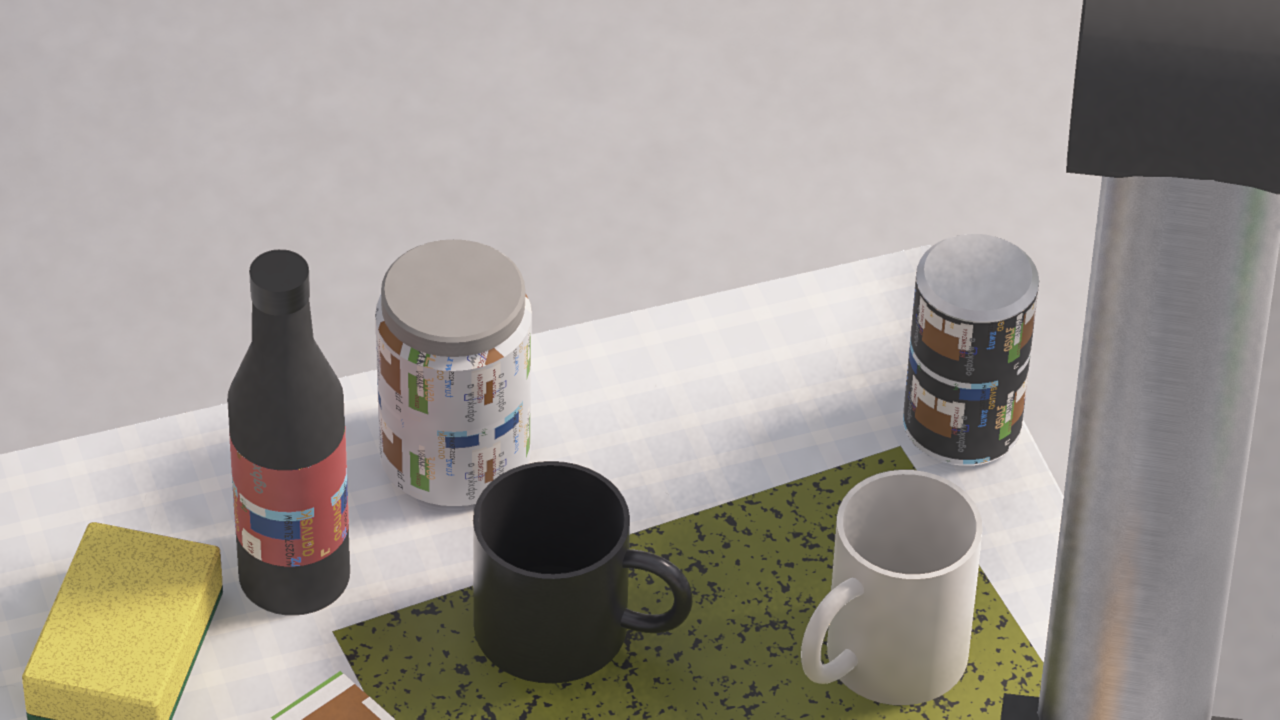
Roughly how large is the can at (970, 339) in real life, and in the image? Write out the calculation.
Real span ≈ 13.3 cm
Endpoints: (956, 464), (982, 234)
Span in pixels = √((982 - 956)² + (464 - 234)²) = 231 px
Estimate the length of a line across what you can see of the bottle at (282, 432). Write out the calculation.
Real span ≈ 6.0 cm
Endpoints: (229, 435), (344, 429)
Span in pixels = √((344 - 229)² + (435 - 429)²) = 115 px
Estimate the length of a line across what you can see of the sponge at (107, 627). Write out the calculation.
Real span ≈ 8.0 cm
Endpoints: (52, 605), (194, 661)
Span in pixels = √((194 - 52)² + (661 - 605)²) = 153 px
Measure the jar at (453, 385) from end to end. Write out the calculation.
Real span ≈ 14.8 cm
Endpoints: (453, 239), (453, 505)
Span in pixels = 505 - 239 = 266 px
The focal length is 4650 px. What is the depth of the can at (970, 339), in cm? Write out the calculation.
Depth = focal length · real span / span in pixels = 4650 · 13.3 / 231 = 267.7 cm
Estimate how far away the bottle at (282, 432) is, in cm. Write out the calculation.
Depth = focal length · real span / span in pixels = 4650 · 6.0 / 115 = 242.6 cm
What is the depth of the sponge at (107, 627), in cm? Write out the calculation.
Depth = focal length · real span / span in pixels = 4650 · 8.0 / 153 = 243.1 cm
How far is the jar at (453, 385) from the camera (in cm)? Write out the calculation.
Depth = focal length · real span / span in pixels = 4650 · 14.8 / 266 = 258.7 cm
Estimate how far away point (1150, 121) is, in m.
2.011
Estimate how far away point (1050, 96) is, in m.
3.726
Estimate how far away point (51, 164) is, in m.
3.648
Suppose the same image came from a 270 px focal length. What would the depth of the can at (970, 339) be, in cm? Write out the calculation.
Depth = focal length · real span / span in pixels = 270 · 13.3 / 231 = 15.5 cm
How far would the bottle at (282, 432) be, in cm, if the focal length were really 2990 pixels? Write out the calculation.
Depth = focal length · real span / span in pixels = 2990 · 6.0 / 115 = 156.0 cm
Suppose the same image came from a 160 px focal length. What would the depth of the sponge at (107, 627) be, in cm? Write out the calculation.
Depth = focal length · real span / span in pixels = 160 · 8.0 / 153 = 8.4 cm
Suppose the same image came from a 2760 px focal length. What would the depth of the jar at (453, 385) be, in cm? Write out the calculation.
Depth = focal length · real span / span in pixels = 2760 · 14.8 / 266 = 153.6 cm
